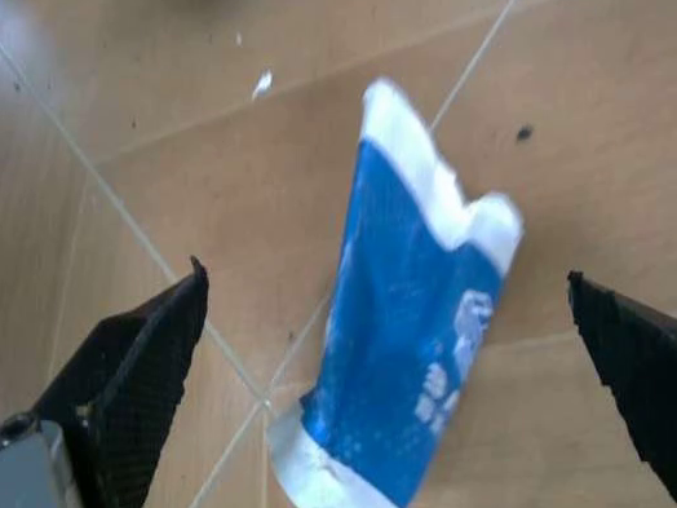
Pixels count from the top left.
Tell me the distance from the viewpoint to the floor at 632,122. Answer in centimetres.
18.6 centimetres
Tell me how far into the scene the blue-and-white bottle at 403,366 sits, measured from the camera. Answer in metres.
0.137 metres
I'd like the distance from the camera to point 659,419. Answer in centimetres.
8.4 centimetres
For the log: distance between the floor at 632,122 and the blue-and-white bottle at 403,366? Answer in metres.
0.140 metres
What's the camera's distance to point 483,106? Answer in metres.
0.214 metres
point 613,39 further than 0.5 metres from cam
no
